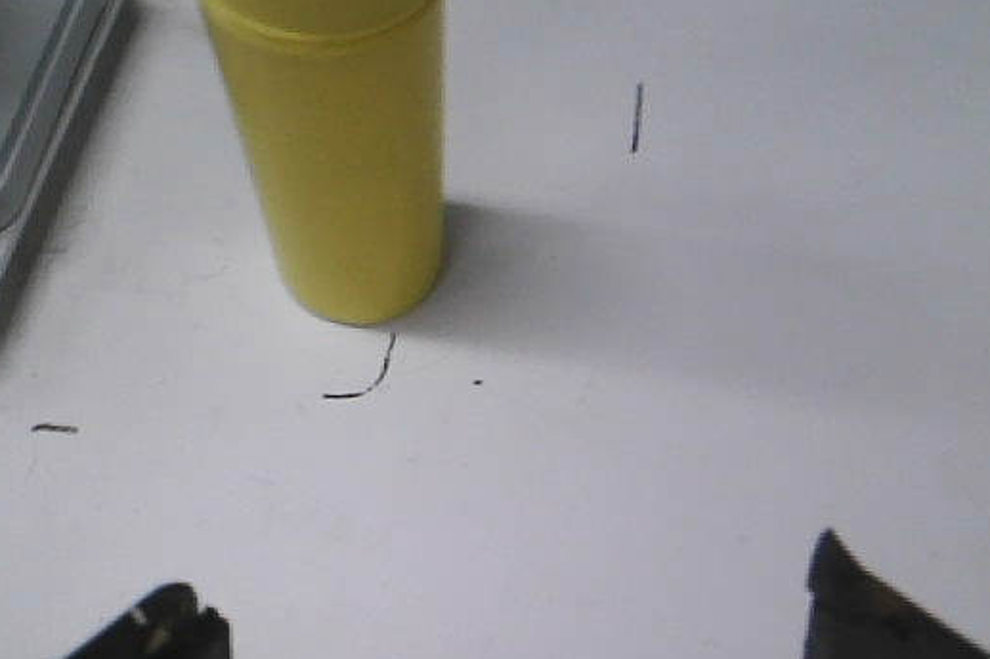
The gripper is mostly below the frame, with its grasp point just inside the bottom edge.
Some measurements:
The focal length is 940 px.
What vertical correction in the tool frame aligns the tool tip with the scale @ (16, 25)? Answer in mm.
In the gripper's own frame, the vertical correction needed to align with the scale @ (16, 25) is 73 mm up.

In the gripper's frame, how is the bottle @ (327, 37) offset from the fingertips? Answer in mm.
It's 43 mm left, 70 mm up and 138 mm forward in the gripper's frame.

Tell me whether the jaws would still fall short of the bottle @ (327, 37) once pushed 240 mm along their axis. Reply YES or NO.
NO

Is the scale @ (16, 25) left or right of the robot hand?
Left, judging by the image.

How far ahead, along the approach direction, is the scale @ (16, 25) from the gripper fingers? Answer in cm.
27.5 cm in the pointing direction.

